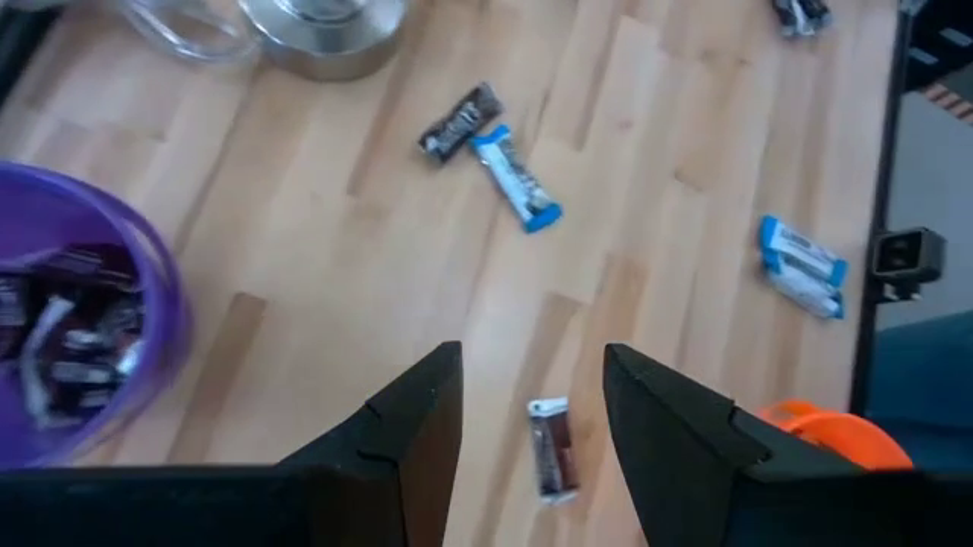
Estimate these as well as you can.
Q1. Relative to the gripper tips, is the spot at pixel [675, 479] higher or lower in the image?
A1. Lower.

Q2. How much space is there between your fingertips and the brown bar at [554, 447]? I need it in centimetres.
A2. 28.9 cm.

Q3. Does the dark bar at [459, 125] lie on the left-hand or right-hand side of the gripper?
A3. Left.

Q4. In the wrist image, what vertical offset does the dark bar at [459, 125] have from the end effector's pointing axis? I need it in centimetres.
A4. Up 3.6 cm.

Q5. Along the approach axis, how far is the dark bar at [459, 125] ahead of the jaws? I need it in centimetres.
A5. 31.7 cm.

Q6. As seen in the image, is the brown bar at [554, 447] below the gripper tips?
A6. Yes.

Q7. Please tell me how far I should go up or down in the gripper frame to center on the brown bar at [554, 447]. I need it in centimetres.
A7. Down 19.4 cm.

